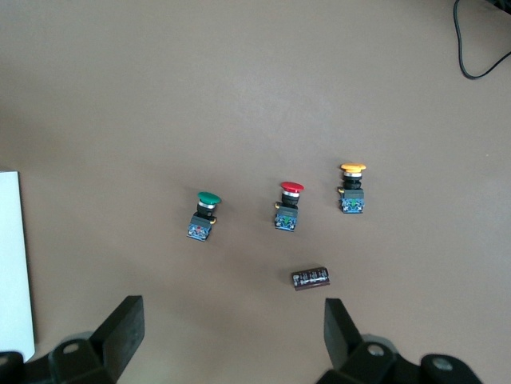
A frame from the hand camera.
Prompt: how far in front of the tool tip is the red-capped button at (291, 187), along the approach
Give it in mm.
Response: 350

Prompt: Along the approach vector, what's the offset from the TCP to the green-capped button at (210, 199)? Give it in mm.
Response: 356

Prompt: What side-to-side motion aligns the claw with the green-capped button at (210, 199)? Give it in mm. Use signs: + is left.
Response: 64

